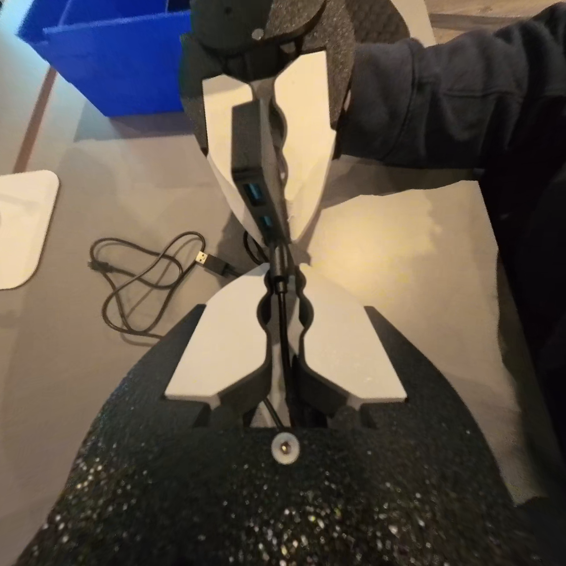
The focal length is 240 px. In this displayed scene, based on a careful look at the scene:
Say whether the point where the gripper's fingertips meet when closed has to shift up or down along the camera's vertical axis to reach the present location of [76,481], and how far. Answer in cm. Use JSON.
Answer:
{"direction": "down", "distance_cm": 4.9}

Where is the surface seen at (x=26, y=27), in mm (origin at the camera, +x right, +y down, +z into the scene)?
(-277, -276, 257)

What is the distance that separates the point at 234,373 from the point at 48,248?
367mm

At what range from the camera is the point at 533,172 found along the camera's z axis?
0.226 m

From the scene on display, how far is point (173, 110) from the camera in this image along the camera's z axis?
1.104 feet

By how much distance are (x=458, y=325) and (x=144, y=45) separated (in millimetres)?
430

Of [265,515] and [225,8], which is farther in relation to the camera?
[225,8]

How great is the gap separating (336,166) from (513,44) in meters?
0.165

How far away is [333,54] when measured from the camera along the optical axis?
0.377ft

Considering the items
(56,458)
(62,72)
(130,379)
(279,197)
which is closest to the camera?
(130,379)

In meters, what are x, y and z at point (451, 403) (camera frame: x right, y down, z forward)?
(0.044, 0.031, 0.062)

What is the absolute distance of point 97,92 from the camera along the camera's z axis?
1.018 feet

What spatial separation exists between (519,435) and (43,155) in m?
0.637

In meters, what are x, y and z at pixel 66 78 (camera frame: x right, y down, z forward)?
(-0.267, -0.252, 0.292)

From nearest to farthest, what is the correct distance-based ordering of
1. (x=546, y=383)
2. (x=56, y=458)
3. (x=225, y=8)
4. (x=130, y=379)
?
1. (x=130, y=379)
2. (x=225, y=8)
3. (x=546, y=383)
4. (x=56, y=458)

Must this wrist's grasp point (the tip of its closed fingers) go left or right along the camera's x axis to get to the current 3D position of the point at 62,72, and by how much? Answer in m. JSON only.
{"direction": "left", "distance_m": 0.266}

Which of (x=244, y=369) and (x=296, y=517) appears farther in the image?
(x=244, y=369)

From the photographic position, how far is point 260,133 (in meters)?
0.076

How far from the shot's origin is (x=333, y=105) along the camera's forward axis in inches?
4.45

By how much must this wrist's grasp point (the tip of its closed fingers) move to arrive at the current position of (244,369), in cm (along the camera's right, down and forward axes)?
(-1.2, 3.5, -7.4)

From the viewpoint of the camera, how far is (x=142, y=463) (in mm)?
47

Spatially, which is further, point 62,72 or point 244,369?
point 62,72

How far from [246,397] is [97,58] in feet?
1.324

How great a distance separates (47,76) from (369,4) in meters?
0.516

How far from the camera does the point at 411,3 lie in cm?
34.2

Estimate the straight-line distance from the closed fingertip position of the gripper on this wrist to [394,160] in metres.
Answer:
0.200

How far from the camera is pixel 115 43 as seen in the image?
253mm
